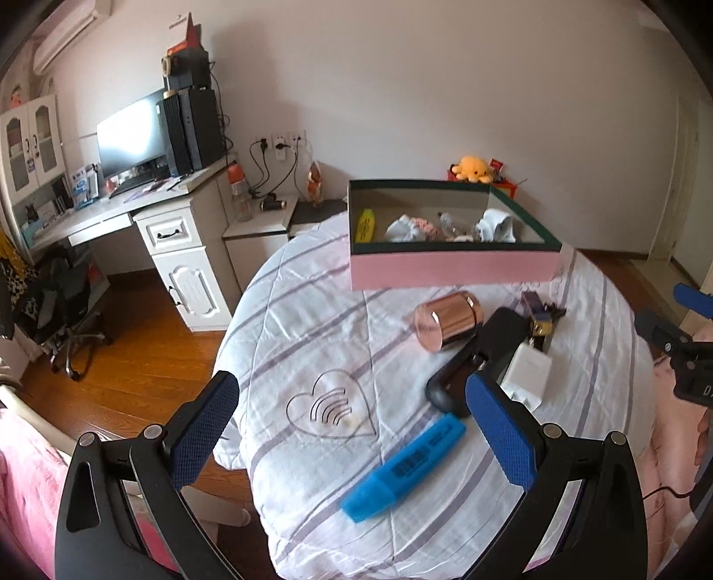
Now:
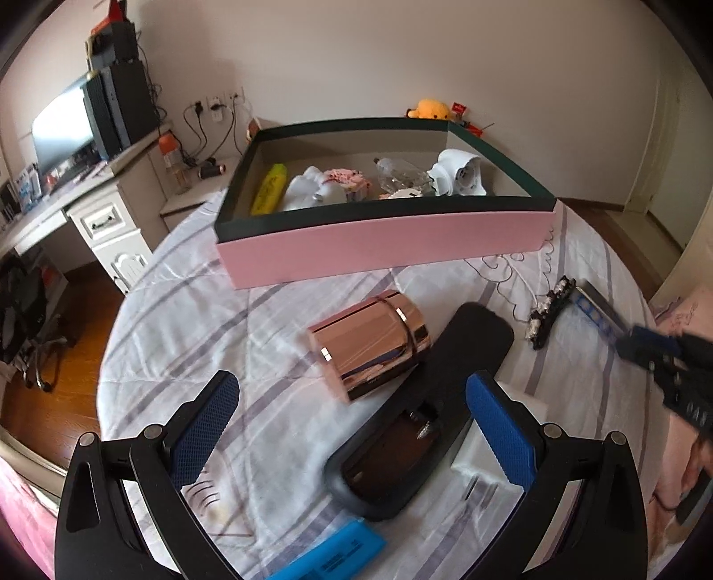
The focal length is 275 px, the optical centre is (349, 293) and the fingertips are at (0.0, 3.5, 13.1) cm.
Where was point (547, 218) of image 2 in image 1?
[557, 258]
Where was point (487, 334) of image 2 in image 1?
[516, 322]
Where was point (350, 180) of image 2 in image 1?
[425, 227]
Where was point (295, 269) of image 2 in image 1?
[395, 280]
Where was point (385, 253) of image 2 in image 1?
[451, 275]
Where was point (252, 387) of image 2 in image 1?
[374, 344]
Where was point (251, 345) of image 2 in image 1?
[370, 321]
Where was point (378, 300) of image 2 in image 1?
[456, 295]
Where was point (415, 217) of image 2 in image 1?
[472, 253]
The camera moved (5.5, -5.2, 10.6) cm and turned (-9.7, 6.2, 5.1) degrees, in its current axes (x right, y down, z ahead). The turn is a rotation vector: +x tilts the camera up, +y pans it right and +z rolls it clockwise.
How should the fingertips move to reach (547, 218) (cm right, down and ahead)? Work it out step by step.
Match in image 1: (557, 258)
Lens distortion: too large to triangulate
Depth ~ 19.1 cm
Right of the camera ~ 17.5 cm
Down from the camera ~ -6.6 cm
From the fingertips = (right, down, depth) - fingertips = (17.5, -6.6, 19.1) - (0.0, 3.5, 13.1) = (17.5, -10.1, 6.0) cm
Between the fingers? no
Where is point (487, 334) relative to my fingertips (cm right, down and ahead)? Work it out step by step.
Match in image 1: (516, 322)
Lens distortion: large, but it mostly cancels out here
With the camera's turn undone = (516, 322) rotated by (9.7, -6.2, -5.1) degrees = (478, 262)
Parallax in y = 262 - 334 = -72 px
Pixels from centre = 262 - 293 = -31 px
Depth = (focal length * move down - pixels from centre * move ahead) / parallax = (275 * (-5.2) - (-31) * 10.6) / (-72) = (-1430 - (-328.6)) / (-72) = -1101.4 / (-72) = 15.3 cm
Right of the camera ~ 8.5 cm
Down from the camera ~ 2.5 cm
From the fingertips = (right, down, depth) - fingertips = (8.5, 2.5, 15.3) - (0.0, 3.5, 13.1) = (8.5, -1.0, 2.2) cm
Between the fingers? no
